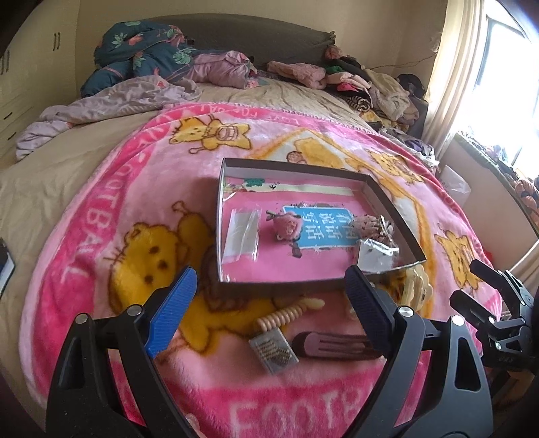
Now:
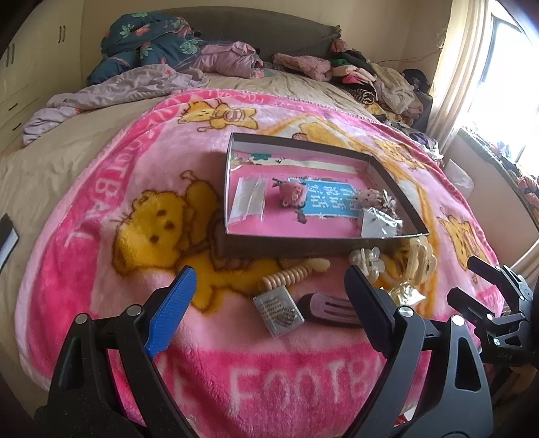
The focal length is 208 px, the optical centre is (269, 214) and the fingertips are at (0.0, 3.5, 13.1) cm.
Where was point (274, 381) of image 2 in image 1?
[271, 413]
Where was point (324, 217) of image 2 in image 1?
[320, 249]
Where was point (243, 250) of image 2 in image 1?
[237, 292]
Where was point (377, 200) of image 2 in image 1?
[374, 228]
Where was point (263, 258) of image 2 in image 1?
[258, 297]
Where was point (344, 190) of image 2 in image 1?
[340, 216]
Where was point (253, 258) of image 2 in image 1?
[249, 298]
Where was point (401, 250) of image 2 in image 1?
[397, 277]
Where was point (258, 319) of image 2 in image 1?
[254, 359]
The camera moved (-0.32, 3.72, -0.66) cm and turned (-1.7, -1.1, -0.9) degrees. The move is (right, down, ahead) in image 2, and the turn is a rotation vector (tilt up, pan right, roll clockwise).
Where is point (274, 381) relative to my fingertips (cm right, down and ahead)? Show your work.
Same point in image 1: (271, 413)
Lens distortion: too large to triangulate
Depth by eye ≈ 14.3 cm
Right of the camera ≈ 0.4 cm
Down from the camera ≈ 15.1 cm
Offset = (right, down, depth) − fingertips = (0.4, 15.1, 14.3) − (0.0, 3.5, 13.1) = (0.4, 11.6, 1.2) cm
Between the fingers? no
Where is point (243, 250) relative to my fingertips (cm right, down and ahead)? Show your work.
Same point in image 1: (237, 292)
Lens distortion: too large to triangulate
Depth by eye ≈ 20.9 cm
Right of the camera = (x − centre x) × depth ÷ focal length = (243 − 269) × 20.9 ÷ 208 = -2.6 cm
Down from the camera = (y − centre y) × depth ÷ focal length = (250 − 214) × 20.9 ÷ 208 = 3.6 cm
Offset = (right, down, depth) − fingertips = (-2.6, 3.6, 20.9) − (0.0, 3.5, 13.1) = (-2.6, 0.1, 7.8) cm
Between the fingers? no
